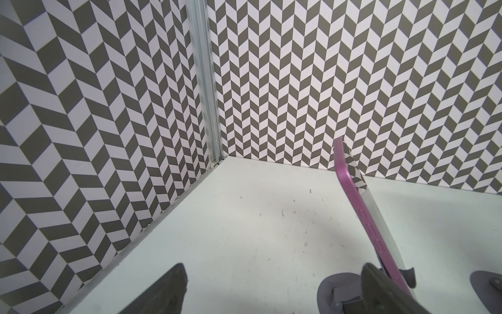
What is the fingertip distance to the purple-edged phone @ (382, 249)? (Unit: inches) A rough figure will do. Don't use digits. -> Three inches
